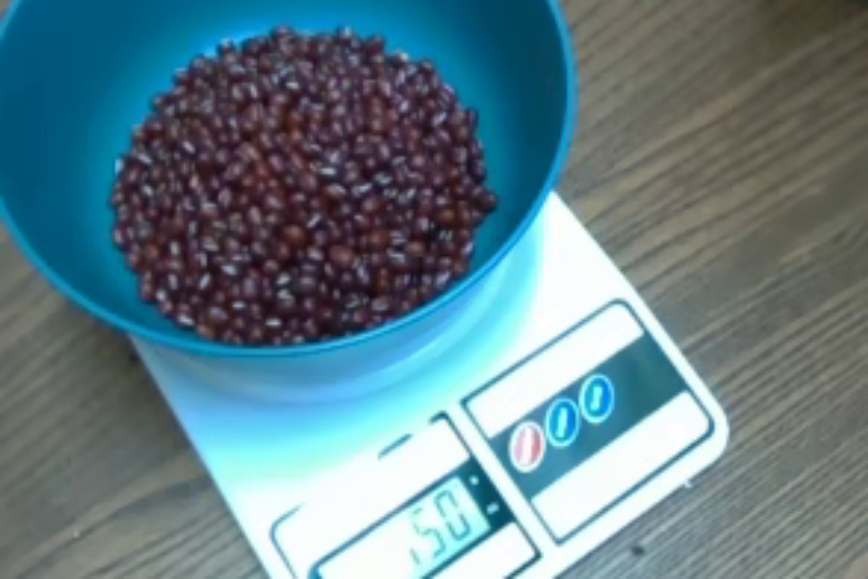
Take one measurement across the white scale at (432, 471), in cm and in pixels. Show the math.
Real size ≈ 15.2 cm
Opposite edges: (242, 530), (640, 298)
Size in pixels = √((640 − 242)² + (530 − 298)²) = 461 px
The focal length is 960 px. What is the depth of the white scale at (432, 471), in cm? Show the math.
Depth = focal length × real size ÷ size in pixels = 960 × 15.2 ÷ 461 = 31.7 cm
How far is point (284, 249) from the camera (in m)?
0.296
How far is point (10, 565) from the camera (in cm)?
31.4
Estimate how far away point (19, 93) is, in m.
0.280
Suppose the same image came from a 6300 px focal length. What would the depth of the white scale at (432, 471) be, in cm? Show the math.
Depth = focal length × real size ÷ size in pixels = 6300 × 15.2 ÷ 461 = 207.7 cm
